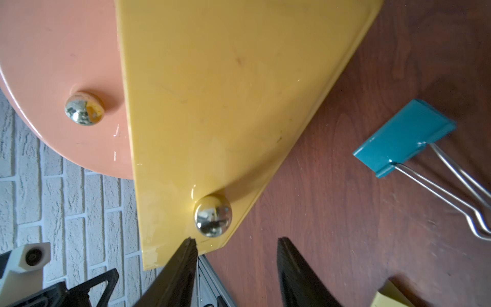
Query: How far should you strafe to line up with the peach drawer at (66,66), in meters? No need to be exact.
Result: Left 0.13 m.
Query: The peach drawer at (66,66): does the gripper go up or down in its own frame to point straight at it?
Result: Up.
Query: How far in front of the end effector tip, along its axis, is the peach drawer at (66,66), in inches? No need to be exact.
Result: 3 in.
